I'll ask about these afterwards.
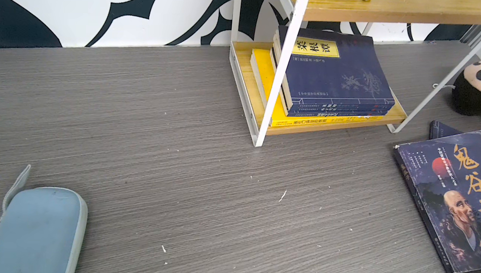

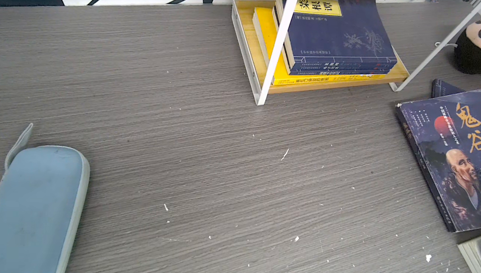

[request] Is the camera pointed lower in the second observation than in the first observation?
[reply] yes
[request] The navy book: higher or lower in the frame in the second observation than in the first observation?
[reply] higher
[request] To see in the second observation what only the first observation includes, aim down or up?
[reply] up
